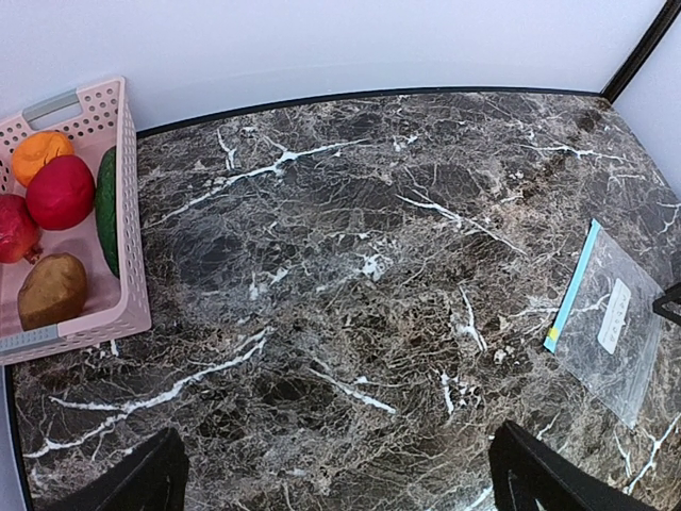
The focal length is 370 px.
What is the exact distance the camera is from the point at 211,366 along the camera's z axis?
300mm

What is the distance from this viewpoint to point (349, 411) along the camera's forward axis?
0.974ft

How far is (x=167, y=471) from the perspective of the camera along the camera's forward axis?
8.0 centimetres

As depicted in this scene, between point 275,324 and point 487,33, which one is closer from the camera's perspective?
point 275,324

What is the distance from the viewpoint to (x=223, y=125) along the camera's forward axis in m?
0.423

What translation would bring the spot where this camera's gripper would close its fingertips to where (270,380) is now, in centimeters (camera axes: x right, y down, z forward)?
(-5.5, 5.3, 20.9)

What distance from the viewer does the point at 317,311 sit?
0.334 meters

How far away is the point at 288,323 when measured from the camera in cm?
32.6

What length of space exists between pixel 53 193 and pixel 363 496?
400mm

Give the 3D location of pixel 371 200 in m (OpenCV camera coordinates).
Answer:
(0.044, -0.062, 0.395)

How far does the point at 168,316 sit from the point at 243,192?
153 millimetres

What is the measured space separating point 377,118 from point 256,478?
432 mm

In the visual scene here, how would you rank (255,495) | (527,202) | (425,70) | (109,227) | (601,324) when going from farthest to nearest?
(425,70) > (527,202) > (601,324) > (109,227) > (255,495)

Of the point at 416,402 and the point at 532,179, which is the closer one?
the point at 416,402

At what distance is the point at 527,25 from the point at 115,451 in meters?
0.763

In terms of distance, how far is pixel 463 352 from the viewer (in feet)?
1.085

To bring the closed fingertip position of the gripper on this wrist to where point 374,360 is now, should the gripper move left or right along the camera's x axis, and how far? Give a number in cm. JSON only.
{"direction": "right", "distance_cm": 3.6}

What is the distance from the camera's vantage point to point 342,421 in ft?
0.960

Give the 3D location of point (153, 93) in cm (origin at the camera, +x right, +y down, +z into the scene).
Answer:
(-22.0, -20.3, 38.5)

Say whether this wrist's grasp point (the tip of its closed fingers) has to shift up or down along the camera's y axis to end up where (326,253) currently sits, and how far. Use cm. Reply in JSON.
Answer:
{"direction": "up", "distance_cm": 5.7}

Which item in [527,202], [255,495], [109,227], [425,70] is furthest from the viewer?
[425,70]

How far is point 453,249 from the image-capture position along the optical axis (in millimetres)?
380

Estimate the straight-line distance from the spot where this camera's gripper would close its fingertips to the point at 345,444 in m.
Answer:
0.218

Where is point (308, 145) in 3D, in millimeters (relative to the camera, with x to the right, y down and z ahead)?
(-28, -133, 421)

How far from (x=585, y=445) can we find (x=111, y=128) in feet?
2.199

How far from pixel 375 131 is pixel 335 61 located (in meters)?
0.112

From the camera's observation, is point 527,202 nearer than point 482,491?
No
